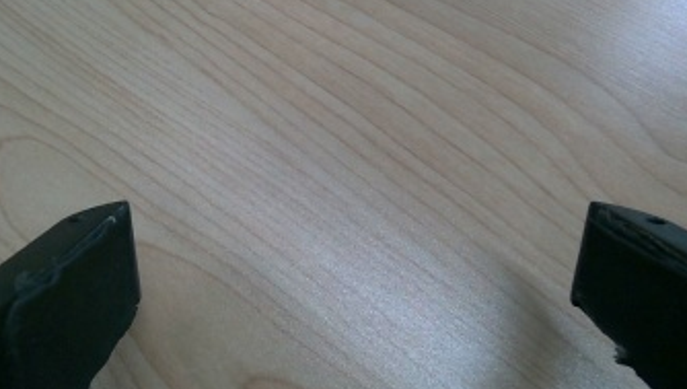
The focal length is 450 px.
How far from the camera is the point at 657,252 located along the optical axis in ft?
0.232

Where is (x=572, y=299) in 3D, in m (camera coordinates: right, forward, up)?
(0.053, 0.107, -0.024)

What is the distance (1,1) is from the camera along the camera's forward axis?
150 millimetres

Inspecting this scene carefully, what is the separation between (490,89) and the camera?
0.459 ft

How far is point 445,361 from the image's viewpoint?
0.103 meters

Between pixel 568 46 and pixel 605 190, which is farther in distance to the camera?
pixel 568 46

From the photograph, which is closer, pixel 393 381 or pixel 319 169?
pixel 393 381

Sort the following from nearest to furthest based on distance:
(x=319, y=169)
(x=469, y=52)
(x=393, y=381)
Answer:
(x=393, y=381), (x=319, y=169), (x=469, y=52)

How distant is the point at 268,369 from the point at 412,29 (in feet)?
0.375

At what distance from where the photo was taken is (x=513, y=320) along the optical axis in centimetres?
10.8

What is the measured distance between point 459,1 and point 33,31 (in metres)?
0.147

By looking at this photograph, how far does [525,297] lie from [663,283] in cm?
4.3

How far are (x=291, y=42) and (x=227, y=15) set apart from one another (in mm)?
26

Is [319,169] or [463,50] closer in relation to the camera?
[319,169]

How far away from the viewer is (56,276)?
0.061m

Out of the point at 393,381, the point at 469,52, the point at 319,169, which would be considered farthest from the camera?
the point at 469,52

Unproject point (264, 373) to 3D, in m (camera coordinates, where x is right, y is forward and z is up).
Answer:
(-0.018, 0.099, -0.040)

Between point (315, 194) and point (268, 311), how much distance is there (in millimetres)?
33

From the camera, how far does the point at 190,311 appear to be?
0.342 feet

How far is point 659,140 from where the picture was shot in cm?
13.4

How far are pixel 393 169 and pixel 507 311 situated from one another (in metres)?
0.046

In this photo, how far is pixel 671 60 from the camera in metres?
0.149

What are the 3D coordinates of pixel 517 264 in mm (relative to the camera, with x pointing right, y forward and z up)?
(43, 114, -17)
